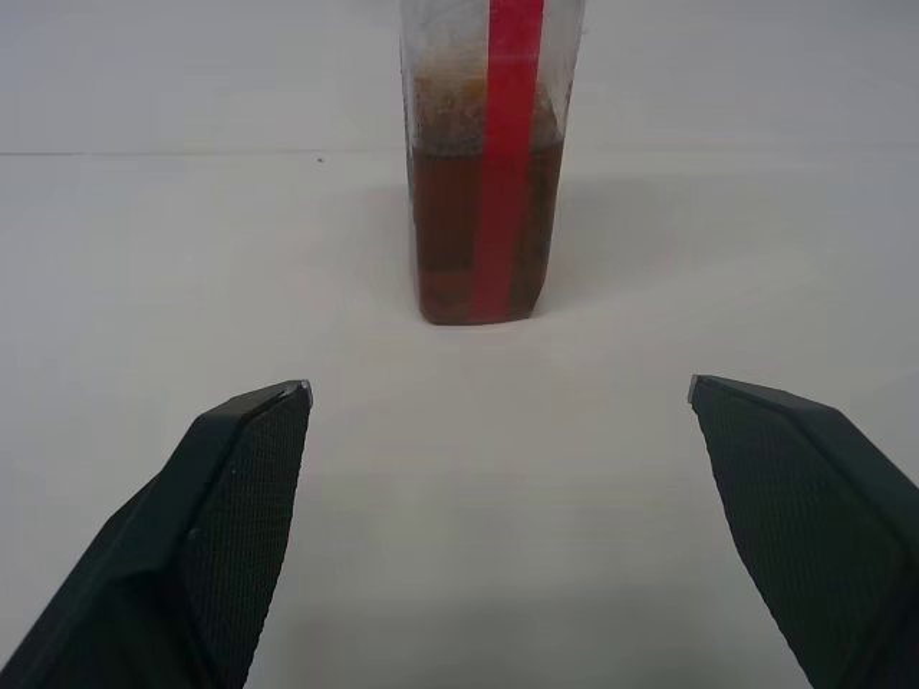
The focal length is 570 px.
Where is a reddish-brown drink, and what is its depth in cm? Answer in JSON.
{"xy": [447, 230], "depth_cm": 16.3}
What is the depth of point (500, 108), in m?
0.144
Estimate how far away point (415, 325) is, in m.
0.181
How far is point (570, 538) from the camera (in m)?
0.114
